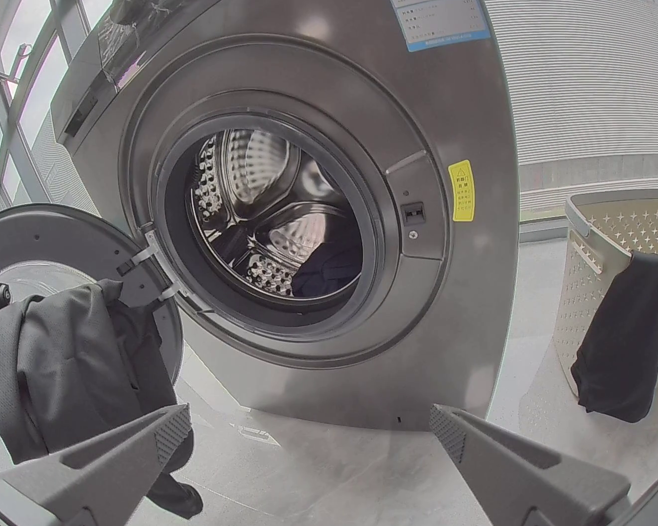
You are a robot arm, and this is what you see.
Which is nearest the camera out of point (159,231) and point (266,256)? It's point (159,231).
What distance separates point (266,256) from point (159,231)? Around 34.0 cm, point to point.
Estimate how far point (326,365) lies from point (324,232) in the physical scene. roughly 31.5 cm
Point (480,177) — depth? Its depth is about 20.1 cm.
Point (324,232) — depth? Estimated at 60.5 cm.
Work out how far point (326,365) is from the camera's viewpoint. I'd estimate 39.7 cm.
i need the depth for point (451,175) Close to 20.7 cm.
